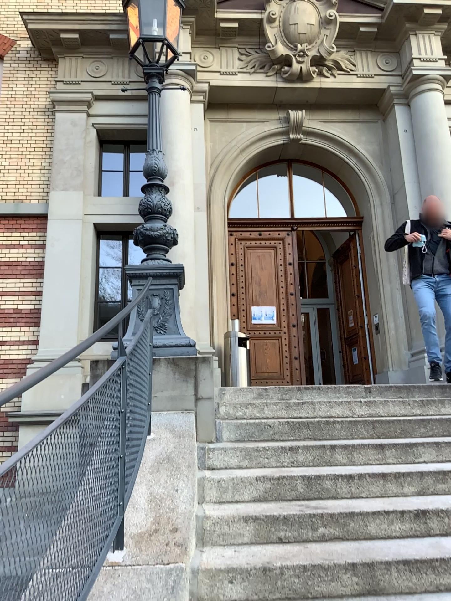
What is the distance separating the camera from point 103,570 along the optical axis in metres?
1.87

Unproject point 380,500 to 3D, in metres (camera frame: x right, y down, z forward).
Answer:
(0.80, 1.06, 2.57)

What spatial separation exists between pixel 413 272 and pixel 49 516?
13.5ft

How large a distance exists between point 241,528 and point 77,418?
44.2 inches

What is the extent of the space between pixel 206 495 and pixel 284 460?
0.59 metres

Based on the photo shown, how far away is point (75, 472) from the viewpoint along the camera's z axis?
5.38ft

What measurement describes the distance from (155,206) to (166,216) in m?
0.13

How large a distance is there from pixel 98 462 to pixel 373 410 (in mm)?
2444

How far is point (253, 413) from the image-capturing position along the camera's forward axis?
362 cm

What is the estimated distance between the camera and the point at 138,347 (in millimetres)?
2391

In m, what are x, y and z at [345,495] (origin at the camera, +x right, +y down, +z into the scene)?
(0.65, 1.08, 2.68)

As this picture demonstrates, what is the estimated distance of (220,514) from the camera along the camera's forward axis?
247cm

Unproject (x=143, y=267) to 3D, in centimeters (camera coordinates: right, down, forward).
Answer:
(-64, -21, 394)

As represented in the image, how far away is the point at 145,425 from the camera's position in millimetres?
2482

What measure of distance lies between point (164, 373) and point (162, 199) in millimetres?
1511

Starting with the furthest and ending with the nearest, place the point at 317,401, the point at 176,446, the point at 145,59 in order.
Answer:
the point at 145,59, the point at 317,401, the point at 176,446

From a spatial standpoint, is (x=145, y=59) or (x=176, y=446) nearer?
(x=176, y=446)

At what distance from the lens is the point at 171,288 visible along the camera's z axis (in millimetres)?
3945

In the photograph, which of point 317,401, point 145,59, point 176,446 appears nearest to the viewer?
point 176,446

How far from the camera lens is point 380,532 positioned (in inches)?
93.8

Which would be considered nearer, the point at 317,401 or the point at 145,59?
the point at 317,401

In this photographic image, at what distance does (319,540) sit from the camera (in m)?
2.28
